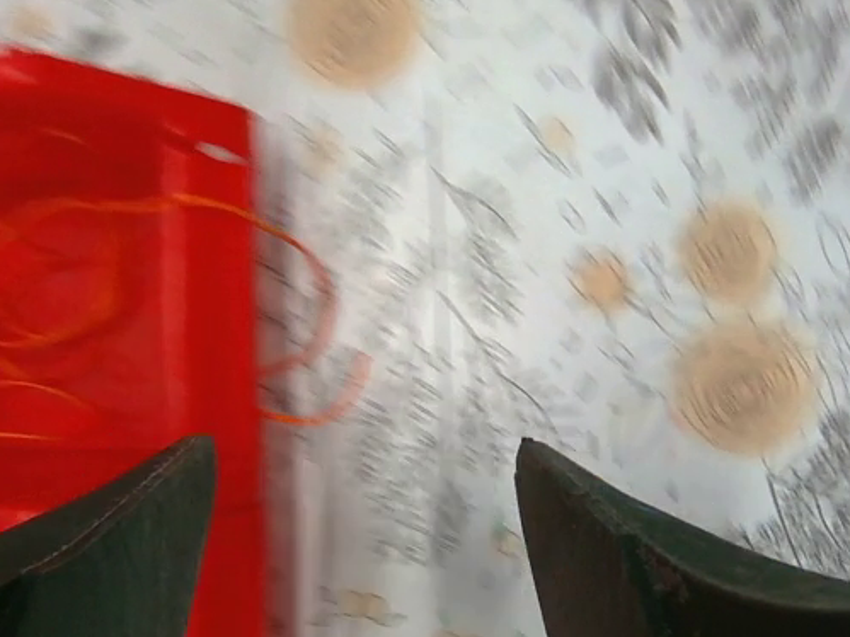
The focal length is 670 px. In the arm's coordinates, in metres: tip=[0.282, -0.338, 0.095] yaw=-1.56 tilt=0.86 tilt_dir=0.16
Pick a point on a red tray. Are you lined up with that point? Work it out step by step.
Red tray: pixel (16, 128)
Spot straight below the gripper: (408, 420)
Error right in the picture ≈ -0.101 m
Error up in the picture ≈ 0.084 m
Picture right, in the arm's axes = (cos(yaw), sin(yaw)) = (cos(-1.56), sin(-1.56)) = (0.011, -1.000)
Picture up, in the arm's axes = (-sin(yaw), cos(yaw)) = (1.000, 0.011)
Move = error right × picture right + error up × picture up = -0.101 × (0.011, -1.000) + 0.084 × (1.000, 0.011) = (0.083, 0.102) m
Target = tip + move = (0.282, -0.338) + (0.083, 0.102) = (0.365, -0.236) m
Length of the move = √(0.083² + 0.102²) = 0.132 m
Lined up (within 0.02 m)? 0.132 ≥ 0.02, so no
